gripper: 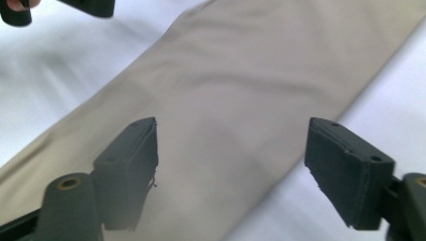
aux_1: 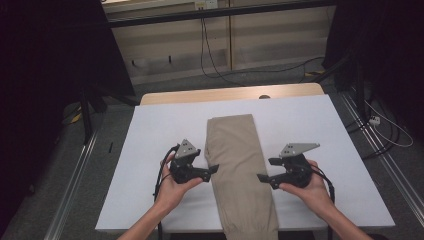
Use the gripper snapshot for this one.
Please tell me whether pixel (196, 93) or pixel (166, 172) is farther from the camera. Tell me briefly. Pixel (196, 93), I'd say.
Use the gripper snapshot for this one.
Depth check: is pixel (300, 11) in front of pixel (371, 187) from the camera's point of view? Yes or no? no
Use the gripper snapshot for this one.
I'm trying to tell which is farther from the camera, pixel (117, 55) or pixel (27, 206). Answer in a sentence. Pixel (117, 55) sits farther back.
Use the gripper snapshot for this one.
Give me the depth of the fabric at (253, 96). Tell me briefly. Approximately 19.0 centimetres.
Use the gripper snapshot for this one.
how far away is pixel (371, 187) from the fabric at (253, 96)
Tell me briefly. Approximately 13.1 centimetres.
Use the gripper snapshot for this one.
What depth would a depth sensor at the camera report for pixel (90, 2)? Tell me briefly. 21.7 centimetres from the camera.
